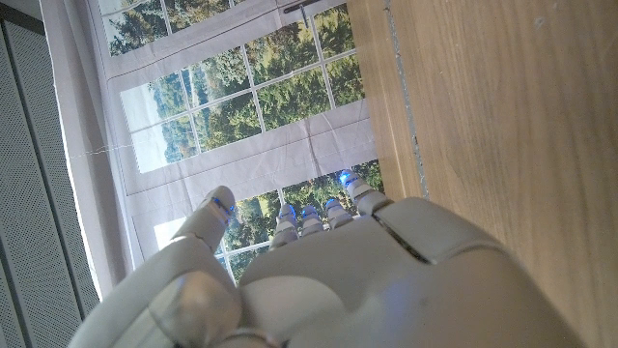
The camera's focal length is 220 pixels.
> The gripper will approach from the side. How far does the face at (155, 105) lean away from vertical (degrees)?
2 deg.
